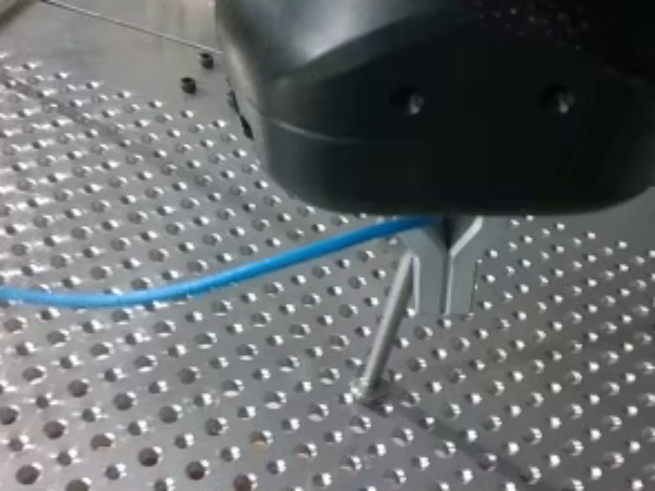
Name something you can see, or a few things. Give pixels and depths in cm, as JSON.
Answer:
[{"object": "post", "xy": [385, 334], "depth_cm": 28.0}]

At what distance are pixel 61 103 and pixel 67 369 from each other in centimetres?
18.4

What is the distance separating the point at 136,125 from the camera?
16.48 inches

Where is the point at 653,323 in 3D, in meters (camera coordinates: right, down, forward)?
(0.184, 0.044, 0.368)

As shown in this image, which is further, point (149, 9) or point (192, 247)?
point (149, 9)

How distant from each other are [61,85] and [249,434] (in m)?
0.257

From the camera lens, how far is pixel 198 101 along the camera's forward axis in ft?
1.441

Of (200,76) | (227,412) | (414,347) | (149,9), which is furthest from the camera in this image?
(149,9)

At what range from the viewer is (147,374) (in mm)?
309

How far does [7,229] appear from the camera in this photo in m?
0.354

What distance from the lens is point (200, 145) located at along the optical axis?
41.3cm

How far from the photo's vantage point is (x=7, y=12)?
46.9 centimetres

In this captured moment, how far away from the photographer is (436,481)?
291mm

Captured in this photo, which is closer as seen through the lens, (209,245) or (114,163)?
(209,245)

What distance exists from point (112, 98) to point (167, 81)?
0.038m

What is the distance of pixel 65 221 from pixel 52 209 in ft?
0.035

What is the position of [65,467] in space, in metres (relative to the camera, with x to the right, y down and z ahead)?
(-0.103, 0.088, 0.277)

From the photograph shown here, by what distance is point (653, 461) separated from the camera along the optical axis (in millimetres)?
310
